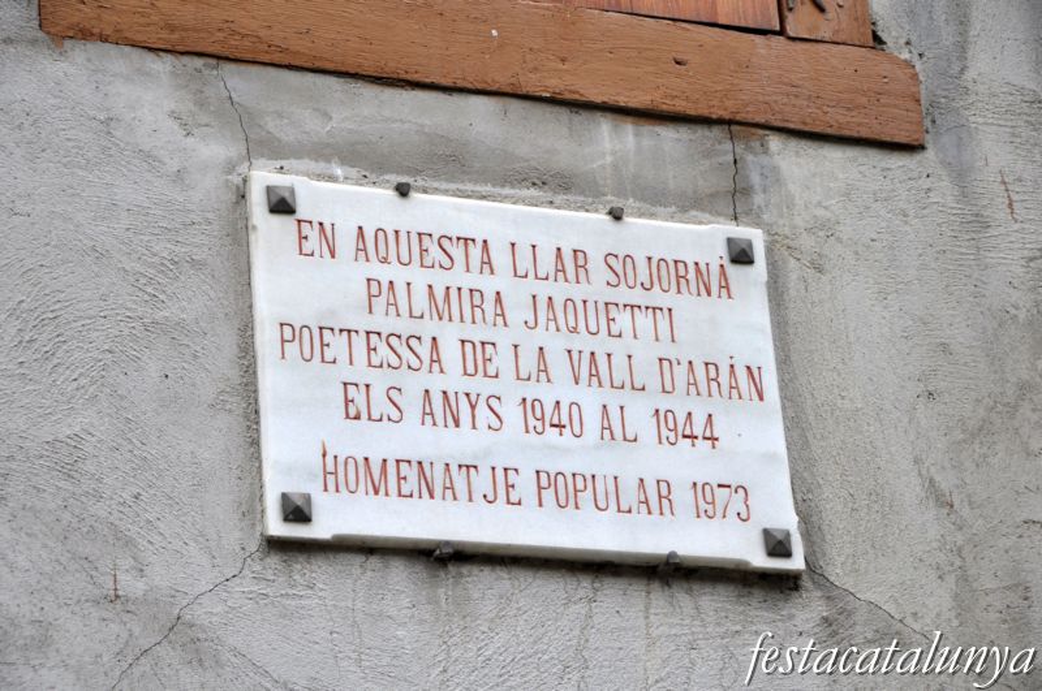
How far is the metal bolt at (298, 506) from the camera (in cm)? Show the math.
Edges: (296, 492), (296, 523)
Actual span: about 3.1 cm
Apparent span = 523 - 492 = 31 px
Focal length: about 2800 px
Depth = focal length * actual span / apparent span = 2800 * 3.1 / 31 = 280.0 cm
